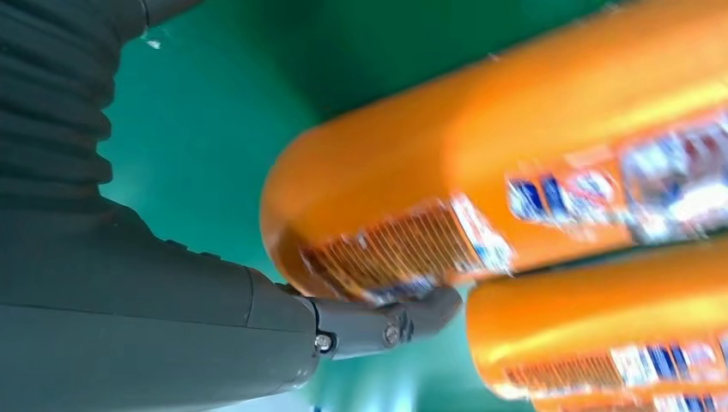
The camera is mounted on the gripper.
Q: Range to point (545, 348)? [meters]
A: Measured from the camera, point (545, 348) is 0.215 m away.
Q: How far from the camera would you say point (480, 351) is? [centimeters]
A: Relative to the camera, point (480, 351) sits at a depth of 23.5 cm.
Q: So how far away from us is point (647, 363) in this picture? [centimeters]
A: From where the picture was taken, point (647, 363) is about 19.9 cm away.
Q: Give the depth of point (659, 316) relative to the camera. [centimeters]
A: Point (659, 316) lies at roughly 18.9 cm from the camera.
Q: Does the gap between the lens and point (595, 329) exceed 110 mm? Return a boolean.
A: true
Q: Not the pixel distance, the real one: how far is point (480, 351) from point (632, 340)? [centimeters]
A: In the real scene, point (480, 351) and point (632, 340) are separated by 8.2 cm, point to point.
